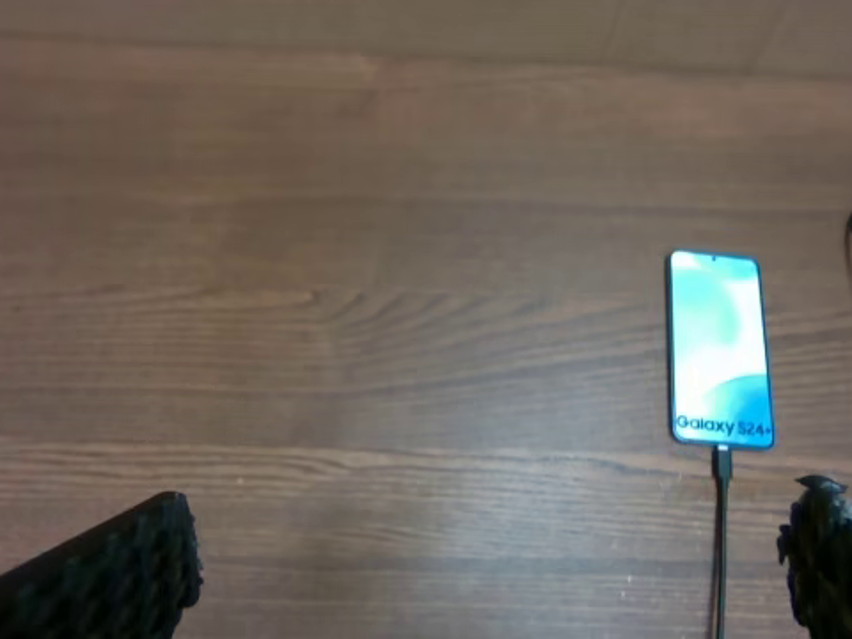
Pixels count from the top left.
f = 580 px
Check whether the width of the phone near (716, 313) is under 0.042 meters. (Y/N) N.
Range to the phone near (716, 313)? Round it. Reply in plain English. From where the picture was taken, the phone near (716, 313) is about 0.45 meters away.
